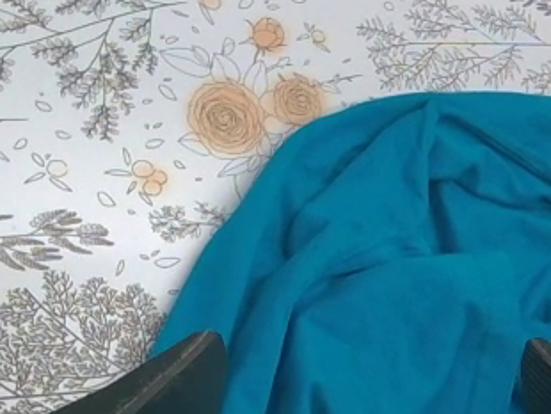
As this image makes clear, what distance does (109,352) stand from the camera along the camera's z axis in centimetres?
30.9

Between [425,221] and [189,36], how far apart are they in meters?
0.16

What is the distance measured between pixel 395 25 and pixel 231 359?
0.746 feet

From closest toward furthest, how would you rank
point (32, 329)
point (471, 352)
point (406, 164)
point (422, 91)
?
point (32, 329) < point (471, 352) < point (406, 164) < point (422, 91)

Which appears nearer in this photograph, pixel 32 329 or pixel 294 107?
pixel 32 329

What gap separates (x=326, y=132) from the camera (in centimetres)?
36.4

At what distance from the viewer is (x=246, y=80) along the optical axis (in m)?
0.37

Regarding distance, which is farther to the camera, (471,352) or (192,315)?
(471,352)

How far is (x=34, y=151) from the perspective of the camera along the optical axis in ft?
1.06

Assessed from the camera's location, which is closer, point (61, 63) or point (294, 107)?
point (61, 63)

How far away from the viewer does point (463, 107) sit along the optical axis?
398 mm

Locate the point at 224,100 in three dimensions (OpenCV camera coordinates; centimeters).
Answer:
(-2.4, -5.3, 36.3)

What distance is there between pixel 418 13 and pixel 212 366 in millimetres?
334

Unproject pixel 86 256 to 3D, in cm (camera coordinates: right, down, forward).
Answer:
(-8.2, 2.2, 31.8)

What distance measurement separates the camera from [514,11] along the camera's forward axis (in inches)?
17.95

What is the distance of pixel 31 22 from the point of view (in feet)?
1.12

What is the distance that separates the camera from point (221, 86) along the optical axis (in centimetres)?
36.5

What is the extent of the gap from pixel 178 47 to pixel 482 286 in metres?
0.19

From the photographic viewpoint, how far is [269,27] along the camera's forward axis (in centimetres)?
38.5

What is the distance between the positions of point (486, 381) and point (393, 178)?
0.11 m

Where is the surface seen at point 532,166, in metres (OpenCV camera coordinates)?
(0.155, -0.025, 0.408)

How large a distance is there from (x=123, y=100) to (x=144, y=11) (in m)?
0.05

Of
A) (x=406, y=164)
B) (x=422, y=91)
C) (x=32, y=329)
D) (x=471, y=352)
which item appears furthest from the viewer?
(x=422, y=91)
